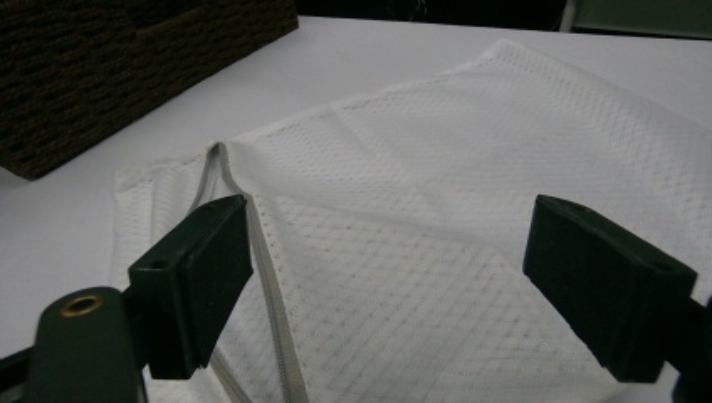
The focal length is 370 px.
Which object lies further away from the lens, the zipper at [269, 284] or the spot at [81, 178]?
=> The spot at [81, 178].
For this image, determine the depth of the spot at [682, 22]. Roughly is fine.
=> 119 cm.
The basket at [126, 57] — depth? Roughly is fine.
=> 34 cm.
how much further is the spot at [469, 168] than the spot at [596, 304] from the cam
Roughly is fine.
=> 17 cm.
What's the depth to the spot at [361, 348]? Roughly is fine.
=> 15 cm.
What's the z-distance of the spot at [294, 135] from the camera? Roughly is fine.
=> 31 cm.
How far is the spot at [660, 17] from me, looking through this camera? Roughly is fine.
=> 121 cm.
